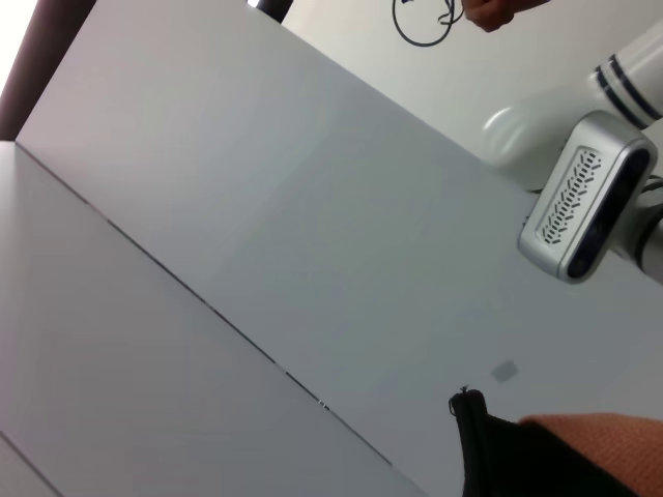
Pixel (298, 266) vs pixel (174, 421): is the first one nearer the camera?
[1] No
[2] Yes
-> 1
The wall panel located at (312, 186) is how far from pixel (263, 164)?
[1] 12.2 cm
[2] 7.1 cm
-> 2
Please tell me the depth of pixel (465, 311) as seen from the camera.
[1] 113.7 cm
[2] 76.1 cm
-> 2
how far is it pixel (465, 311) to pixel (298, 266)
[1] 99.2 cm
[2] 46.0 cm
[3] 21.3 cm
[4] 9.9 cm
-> 3
